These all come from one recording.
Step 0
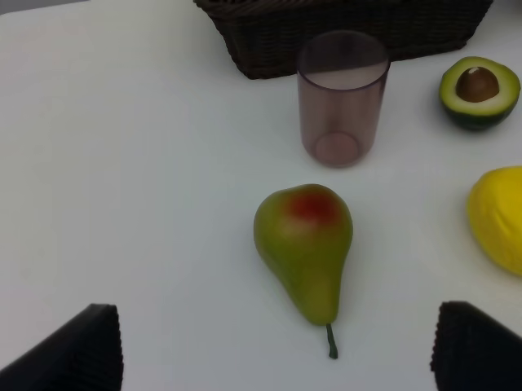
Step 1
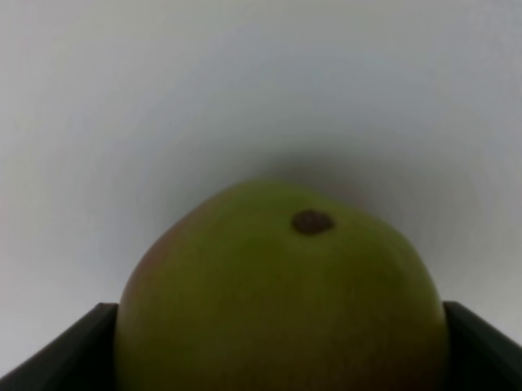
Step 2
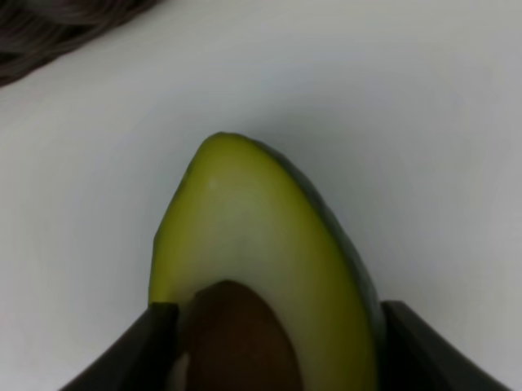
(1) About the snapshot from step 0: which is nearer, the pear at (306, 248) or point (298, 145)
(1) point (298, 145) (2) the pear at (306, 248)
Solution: 2
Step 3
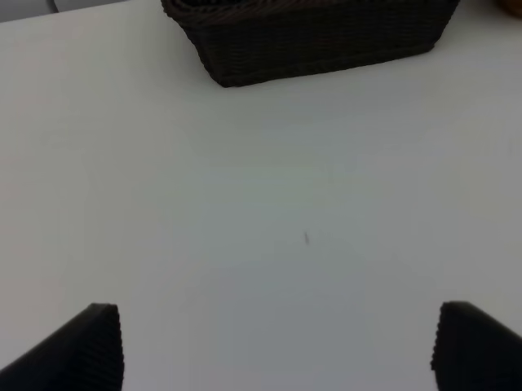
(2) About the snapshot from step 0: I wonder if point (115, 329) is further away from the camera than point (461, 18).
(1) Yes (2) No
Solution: 2
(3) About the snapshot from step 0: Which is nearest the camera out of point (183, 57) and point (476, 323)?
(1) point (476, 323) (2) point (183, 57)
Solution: 1
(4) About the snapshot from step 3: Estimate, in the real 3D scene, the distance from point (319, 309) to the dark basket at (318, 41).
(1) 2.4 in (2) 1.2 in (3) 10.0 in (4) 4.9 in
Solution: 3
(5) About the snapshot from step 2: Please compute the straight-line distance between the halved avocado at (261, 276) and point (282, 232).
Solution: 0.4 in
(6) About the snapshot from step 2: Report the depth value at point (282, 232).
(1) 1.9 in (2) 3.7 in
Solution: 2
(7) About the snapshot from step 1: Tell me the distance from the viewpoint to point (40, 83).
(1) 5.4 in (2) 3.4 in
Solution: 1
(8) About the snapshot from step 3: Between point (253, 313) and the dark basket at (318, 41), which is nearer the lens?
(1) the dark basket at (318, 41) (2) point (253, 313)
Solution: 2
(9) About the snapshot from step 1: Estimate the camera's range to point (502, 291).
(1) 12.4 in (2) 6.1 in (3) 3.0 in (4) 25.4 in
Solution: 2
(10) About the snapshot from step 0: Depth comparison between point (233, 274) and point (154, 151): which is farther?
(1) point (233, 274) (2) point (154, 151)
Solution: 2
